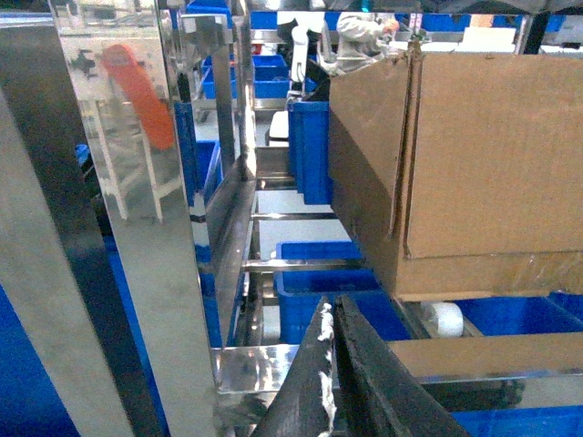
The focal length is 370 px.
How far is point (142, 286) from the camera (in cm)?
20.1
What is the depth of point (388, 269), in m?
0.34
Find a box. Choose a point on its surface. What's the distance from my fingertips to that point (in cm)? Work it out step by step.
Where the fingertips would meet: at (332, 310), depth ~ 10.0 cm
Box: at (456, 173), depth ~ 27.9 cm
Ahead = object depth - fingertip depth = 27.9 - 10.0 = 17.9 cm
Right of the fingertips ~ 11.0 cm
Down from the fingertips ~ -6.3 cm
Total distance = sqrt(ahead**2 + right**2 + down**2) = sqrt(17.9**2 + 11.0**2 + (-6.3)**2) = 21.9 cm
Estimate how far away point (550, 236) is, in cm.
30.6
